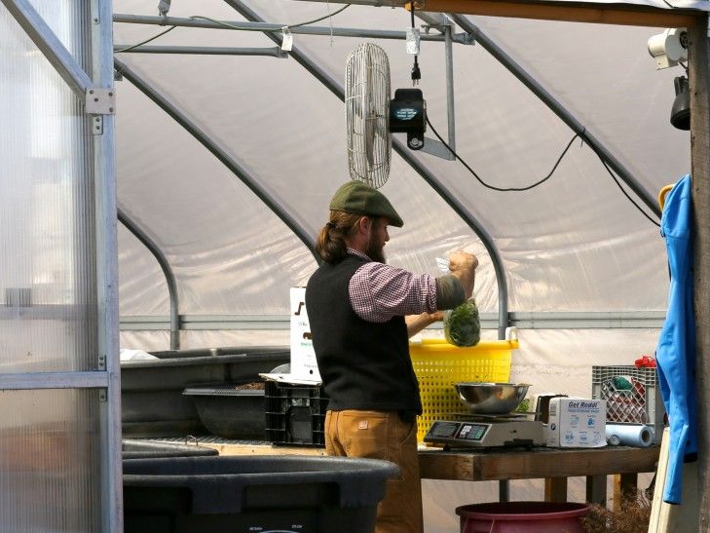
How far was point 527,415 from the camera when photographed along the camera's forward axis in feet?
30.4

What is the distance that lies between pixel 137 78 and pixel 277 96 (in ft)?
2.62

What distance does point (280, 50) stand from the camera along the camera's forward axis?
12932 millimetres

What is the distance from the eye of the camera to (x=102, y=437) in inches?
240

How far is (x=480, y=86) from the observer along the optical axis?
1249 cm

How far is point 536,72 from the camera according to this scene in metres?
11.9

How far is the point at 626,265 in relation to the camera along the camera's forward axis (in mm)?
12171

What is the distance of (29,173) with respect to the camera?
6.08 metres

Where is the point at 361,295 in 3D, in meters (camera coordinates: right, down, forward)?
(0.02, 0.09, 7.93)

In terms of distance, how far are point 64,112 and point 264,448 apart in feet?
11.1

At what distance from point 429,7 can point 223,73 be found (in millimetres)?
7059

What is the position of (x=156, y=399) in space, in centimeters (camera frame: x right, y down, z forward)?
(-86, 57, 1146)

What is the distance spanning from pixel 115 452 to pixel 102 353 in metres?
0.23

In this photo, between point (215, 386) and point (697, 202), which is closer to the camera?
point (697, 202)

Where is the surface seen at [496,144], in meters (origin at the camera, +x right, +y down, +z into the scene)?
(0.68, -0.58, 12.65)

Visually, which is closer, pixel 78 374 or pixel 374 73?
pixel 78 374

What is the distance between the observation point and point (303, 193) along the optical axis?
48.9 ft

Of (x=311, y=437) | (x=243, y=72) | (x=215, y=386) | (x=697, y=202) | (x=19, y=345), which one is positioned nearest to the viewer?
(x=19, y=345)

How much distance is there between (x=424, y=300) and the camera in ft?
25.7

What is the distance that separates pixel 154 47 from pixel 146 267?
4.25m

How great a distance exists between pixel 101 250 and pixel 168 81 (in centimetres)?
833

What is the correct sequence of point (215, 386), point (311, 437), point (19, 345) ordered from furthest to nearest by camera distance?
point (215, 386) → point (311, 437) → point (19, 345)

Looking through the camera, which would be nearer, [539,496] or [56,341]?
[56,341]
